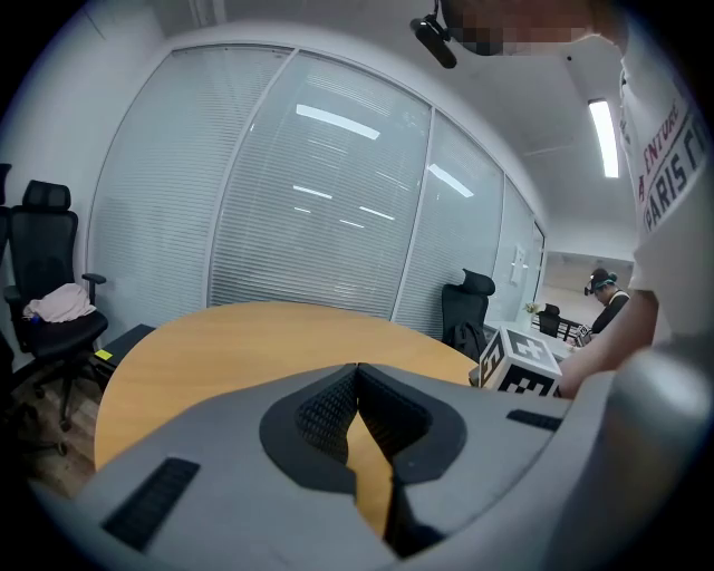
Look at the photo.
Please determine how far apart point (221, 377) and point (264, 318) are. Answer in mm. Reply in plain English.
The distance is about 335 millimeters.
Along the viewing direction, how far away is point (264, 318) in mm? Reply in plain English.
559 millimeters from the camera.
Which one is more distant from the lens: point (306, 251) or point (221, 377)? Reply in plain English.
Point (306, 251) is deeper.
how far away is point (430, 191) from the camera in this shot
Answer in mm. Reply in plain English.
I'd say 980 millimeters.
